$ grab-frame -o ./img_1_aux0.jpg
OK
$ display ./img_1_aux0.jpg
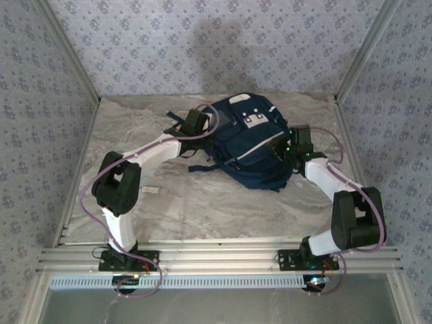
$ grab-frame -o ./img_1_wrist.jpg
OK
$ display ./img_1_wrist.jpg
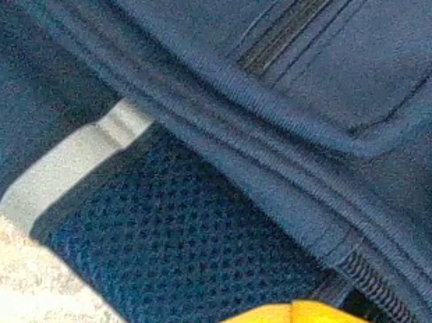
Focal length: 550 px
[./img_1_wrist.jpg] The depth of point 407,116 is 13.8 cm.
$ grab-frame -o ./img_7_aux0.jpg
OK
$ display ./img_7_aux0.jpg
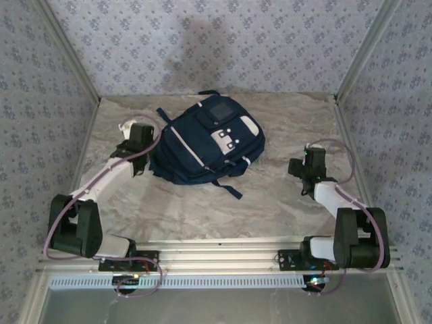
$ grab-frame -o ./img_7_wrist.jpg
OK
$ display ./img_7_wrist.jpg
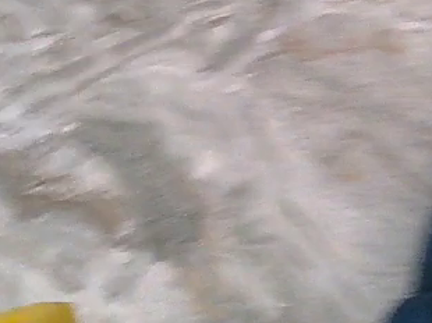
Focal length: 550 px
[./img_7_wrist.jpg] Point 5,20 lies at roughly 30.9 cm from the camera.
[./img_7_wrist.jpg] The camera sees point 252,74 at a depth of 27.3 cm.
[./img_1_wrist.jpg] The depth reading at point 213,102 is 13.8 cm.
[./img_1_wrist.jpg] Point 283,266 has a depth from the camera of 14.8 cm.
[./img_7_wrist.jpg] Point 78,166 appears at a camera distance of 26.9 cm.
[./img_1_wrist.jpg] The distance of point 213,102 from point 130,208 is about 3.4 cm.
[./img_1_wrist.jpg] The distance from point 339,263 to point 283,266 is 1.7 cm.
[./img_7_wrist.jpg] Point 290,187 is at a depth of 24.9 cm.
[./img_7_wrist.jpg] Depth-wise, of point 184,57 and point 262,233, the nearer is point 262,233.
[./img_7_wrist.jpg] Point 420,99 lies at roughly 25.4 cm from the camera.
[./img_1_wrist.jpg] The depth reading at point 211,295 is 14.4 cm.
